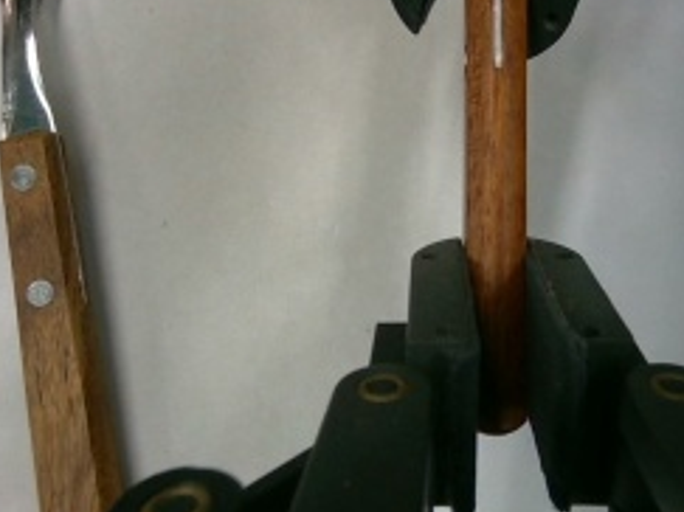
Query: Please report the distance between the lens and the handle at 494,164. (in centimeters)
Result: 8.3 centimeters
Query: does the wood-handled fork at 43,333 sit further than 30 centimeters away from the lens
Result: no
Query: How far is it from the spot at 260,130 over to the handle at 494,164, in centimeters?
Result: 8.6 centimeters
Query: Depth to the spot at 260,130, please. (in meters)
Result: 0.157 meters
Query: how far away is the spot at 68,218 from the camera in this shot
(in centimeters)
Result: 15.3 centimeters
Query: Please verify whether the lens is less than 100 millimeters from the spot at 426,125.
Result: no
